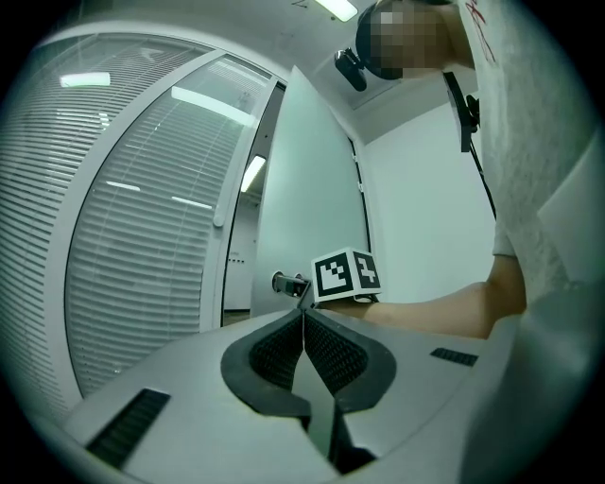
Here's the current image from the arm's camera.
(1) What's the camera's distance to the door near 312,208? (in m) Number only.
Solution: 0.628
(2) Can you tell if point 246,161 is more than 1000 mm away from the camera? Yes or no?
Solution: No
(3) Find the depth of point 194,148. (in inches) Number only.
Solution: 13.4
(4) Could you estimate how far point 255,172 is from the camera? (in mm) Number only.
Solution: 2409
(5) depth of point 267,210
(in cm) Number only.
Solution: 46.8
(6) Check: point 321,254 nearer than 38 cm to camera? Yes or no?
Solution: No
